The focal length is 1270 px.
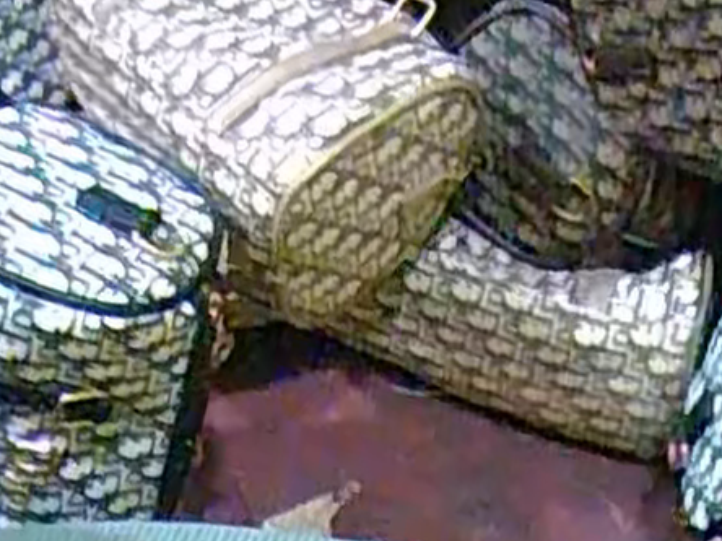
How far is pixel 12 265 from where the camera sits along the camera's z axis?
1.691 ft

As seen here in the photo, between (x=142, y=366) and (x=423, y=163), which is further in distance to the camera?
(x=423, y=163)

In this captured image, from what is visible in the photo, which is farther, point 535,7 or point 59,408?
point 535,7

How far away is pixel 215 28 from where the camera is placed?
66.9cm

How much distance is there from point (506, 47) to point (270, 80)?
0.156 m

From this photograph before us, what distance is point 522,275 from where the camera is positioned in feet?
2.316

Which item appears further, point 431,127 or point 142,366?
point 431,127

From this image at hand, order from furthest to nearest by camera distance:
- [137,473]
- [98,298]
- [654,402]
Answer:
[654,402] → [137,473] → [98,298]

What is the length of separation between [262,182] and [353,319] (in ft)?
0.567

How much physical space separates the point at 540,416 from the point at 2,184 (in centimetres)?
34.0

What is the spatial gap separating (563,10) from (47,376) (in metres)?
0.345

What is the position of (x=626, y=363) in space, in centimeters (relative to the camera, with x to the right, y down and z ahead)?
(14.0, 4.9, 68.1)

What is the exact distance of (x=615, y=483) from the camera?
2.337 ft

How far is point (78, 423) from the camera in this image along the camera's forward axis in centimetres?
55.5

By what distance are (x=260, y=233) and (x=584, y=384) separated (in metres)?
0.209

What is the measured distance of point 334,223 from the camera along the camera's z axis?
608 mm

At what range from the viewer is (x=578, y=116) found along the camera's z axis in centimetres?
68.4

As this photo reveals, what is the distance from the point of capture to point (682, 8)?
0.571 metres

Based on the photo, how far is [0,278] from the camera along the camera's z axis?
511 millimetres

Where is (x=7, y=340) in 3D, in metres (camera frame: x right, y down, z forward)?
(-0.146, 0.029, 0.518)

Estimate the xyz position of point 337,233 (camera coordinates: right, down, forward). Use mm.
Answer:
(-12, -18, 615)

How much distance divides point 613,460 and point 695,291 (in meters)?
0.108

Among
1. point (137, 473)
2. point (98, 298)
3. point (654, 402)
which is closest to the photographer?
point (98, 298)
